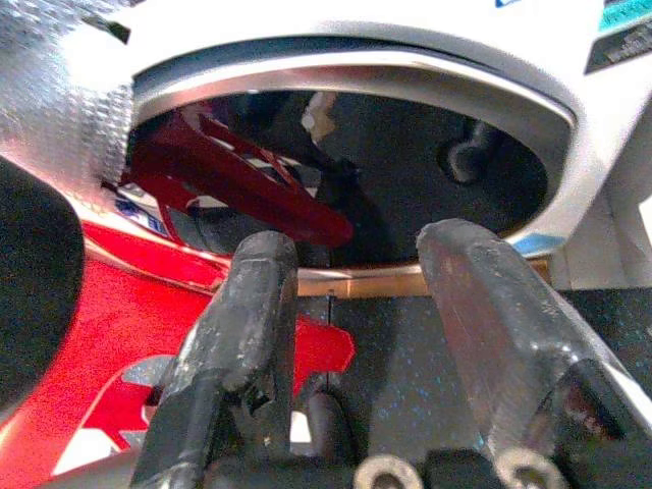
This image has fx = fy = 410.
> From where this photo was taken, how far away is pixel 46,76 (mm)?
250 mm.
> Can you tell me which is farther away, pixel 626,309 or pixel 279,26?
Pixel 626,309.
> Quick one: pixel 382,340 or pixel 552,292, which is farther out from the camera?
Pixel 382,340.
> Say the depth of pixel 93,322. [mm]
316 mm.
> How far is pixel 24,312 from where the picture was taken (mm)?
265 mm.
